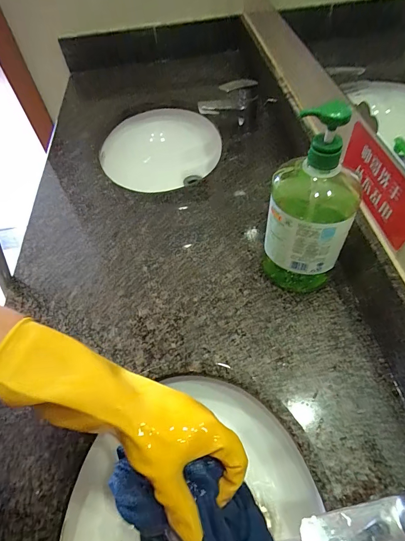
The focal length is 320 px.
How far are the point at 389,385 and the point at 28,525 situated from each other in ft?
1.56

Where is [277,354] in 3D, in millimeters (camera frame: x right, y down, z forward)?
(109, 123, 471)

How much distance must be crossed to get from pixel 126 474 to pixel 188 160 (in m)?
0.90

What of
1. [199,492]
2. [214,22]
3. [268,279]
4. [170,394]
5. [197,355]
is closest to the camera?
[199,492]

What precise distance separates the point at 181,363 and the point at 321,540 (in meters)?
0.25

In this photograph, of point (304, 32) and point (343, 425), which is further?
point (304, 32)

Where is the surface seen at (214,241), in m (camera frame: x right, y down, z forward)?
(0.022, -0.054, 0.615)

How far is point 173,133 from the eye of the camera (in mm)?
997

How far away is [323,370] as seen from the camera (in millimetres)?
453

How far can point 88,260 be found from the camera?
1.970 ft

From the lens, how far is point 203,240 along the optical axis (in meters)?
0.62

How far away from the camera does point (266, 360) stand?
466 millimetres

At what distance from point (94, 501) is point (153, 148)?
0.86 meters

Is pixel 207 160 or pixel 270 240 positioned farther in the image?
pixel 207 160

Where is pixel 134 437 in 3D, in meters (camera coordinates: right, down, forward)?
(-0.058, 0.142, 0.274)

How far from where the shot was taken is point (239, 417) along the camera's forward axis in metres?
0.51

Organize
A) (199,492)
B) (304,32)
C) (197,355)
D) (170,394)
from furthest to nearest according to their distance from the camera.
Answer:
1. (304,32)
2. (197,355)
3. (170,394)
4. (199,492)

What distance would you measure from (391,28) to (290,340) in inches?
46.12

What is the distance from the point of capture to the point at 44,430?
41.9cm

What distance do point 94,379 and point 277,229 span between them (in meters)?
0.30

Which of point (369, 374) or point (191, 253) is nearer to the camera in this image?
point (369, 374)

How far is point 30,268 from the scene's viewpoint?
1.953ft

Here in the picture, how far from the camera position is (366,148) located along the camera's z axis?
466 mm
